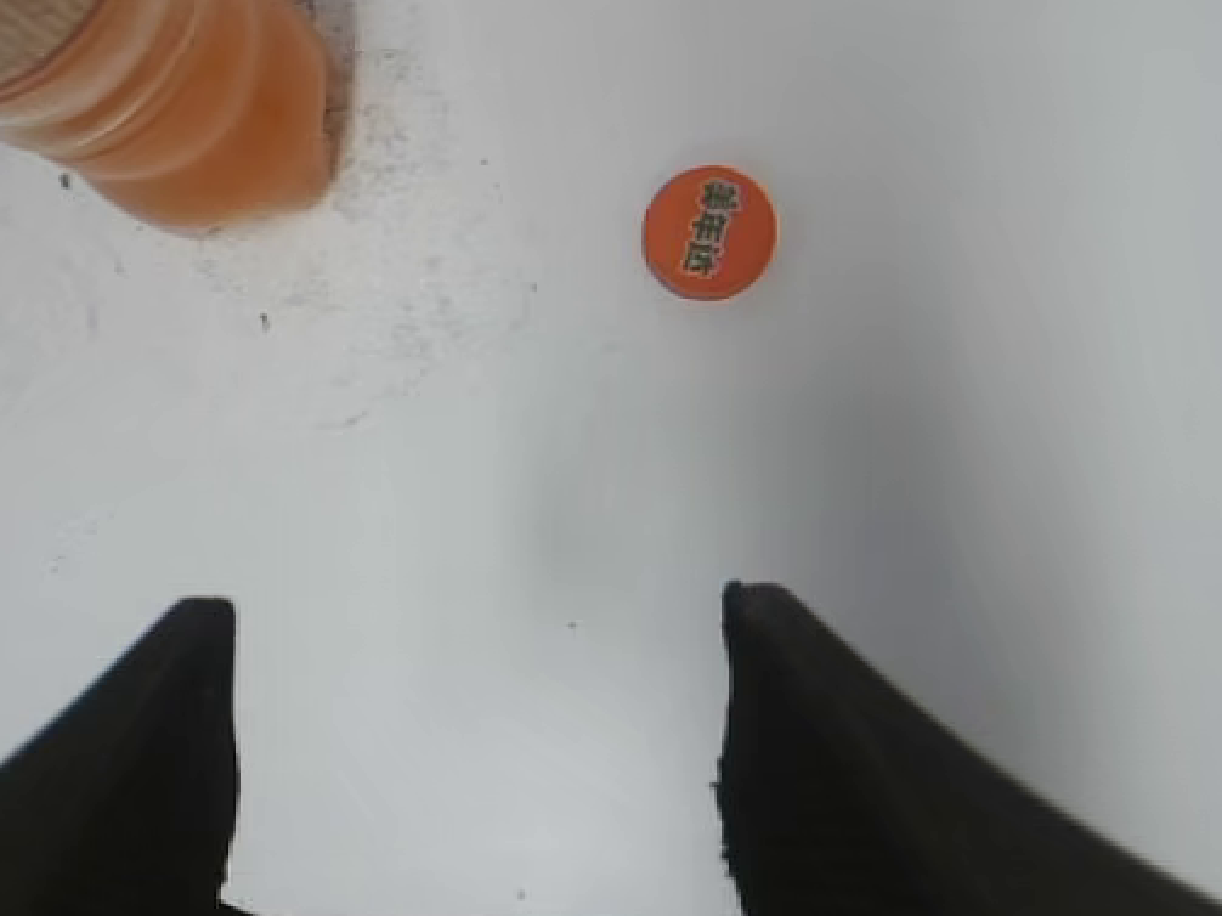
Q1. How broad is the orange cap at (710,227)? Roughly is fine.
A1. 0.03 meters.

Q2. which is deeper the orange cap at (710,227) or the bottle at (93,30)
A2. The orange cap.

